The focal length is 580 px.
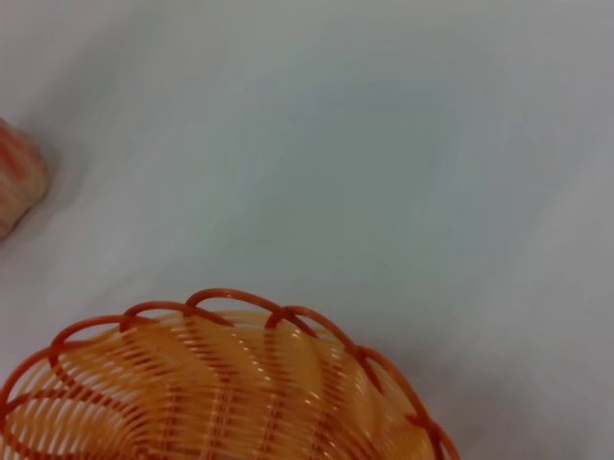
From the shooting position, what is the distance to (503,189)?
0.901ft

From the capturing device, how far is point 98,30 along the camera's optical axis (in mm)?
425

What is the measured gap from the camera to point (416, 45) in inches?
13.00

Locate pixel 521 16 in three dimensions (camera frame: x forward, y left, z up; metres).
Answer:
(0.318, -0.113, 0.116)

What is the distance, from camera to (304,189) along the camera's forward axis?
1.012ft

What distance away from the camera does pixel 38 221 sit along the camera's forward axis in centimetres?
35.3

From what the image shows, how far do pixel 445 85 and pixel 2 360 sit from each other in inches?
11.00

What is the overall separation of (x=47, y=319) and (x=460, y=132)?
24.1 cm

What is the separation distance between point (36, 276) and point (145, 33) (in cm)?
18.4

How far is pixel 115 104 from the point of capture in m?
0.383

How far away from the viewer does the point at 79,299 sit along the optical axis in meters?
0.318

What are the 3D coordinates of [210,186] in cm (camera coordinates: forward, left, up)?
(32.8, 5.8, 2.5)

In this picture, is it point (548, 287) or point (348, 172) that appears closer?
point (548, 287)

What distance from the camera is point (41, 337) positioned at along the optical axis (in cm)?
31.4

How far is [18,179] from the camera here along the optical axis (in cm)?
33.1

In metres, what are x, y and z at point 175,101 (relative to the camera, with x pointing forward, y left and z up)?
(0.368, 0.087, 0.082)

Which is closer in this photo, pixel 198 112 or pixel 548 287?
pixel 548 287

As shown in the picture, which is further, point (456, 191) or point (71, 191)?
point (71, 191)

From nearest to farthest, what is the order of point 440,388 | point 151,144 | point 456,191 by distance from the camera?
1. point 440,388
2. point 456,191
3. point 151,144

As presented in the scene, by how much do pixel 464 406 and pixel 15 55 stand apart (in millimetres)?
406

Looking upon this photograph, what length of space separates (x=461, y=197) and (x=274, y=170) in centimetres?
10.3

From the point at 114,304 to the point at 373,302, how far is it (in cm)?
14.0

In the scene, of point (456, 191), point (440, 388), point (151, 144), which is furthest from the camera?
point (151, 144)
